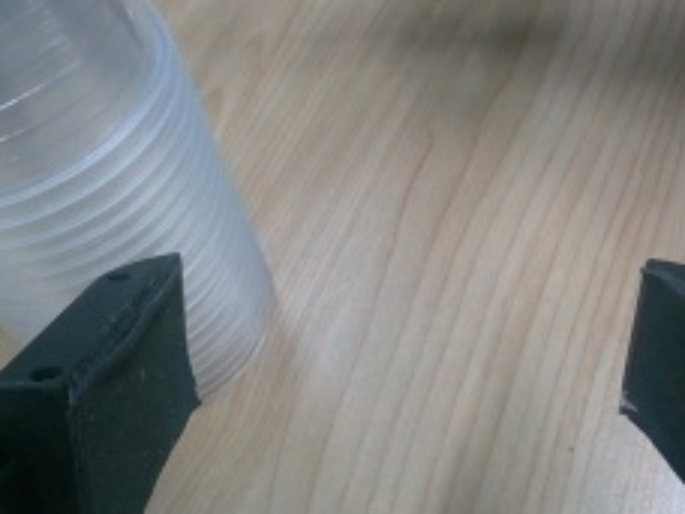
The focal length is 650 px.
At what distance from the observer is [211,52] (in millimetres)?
291

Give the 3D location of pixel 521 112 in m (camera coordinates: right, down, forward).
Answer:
(0.066, -0.053, 0.241)

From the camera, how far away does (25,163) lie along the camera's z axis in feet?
0.387

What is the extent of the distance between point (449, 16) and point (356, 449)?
194mm

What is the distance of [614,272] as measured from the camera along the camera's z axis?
19.4cm

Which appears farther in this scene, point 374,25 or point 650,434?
point 374,25

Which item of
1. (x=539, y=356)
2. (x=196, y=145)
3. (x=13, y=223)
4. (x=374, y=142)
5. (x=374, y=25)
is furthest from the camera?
(x=374, y=25)

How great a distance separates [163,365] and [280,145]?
0.167 meters

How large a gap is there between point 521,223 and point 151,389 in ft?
0.496

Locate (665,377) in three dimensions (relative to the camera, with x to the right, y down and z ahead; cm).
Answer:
(4.7, 1.7, 9.3)

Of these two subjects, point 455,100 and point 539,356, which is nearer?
point 539,356

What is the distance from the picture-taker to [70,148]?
0.121 meters

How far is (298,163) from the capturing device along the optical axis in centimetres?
24.1

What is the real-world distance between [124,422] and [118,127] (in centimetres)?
6.8

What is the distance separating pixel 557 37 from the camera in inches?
10.38

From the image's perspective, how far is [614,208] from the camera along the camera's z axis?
208 mm

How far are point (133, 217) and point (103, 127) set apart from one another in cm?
2.0

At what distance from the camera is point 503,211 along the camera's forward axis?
0.214 meters

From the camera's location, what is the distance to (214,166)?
0.521 feet

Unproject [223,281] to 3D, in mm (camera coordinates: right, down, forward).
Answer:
(-31, 6, 169)

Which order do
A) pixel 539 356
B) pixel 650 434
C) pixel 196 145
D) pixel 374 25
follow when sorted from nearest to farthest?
pixel 650 434 < pixel 196 145 < pixel 539 356 < pixel 374 25

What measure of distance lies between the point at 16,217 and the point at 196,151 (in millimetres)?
41

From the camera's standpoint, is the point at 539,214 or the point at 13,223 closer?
the point at 13,223
